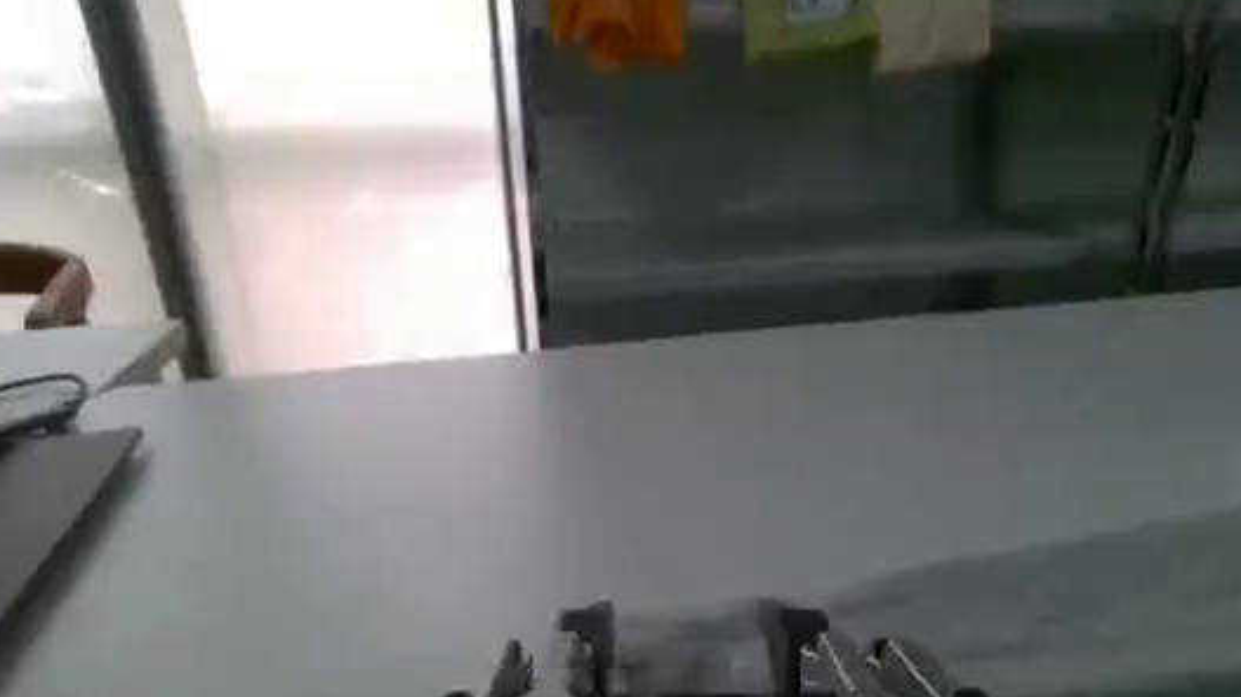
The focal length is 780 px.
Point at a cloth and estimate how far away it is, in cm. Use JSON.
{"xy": [601, 27], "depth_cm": 100.9}
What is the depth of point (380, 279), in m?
1.641
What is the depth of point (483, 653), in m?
0.281
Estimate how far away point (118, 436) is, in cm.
43.6
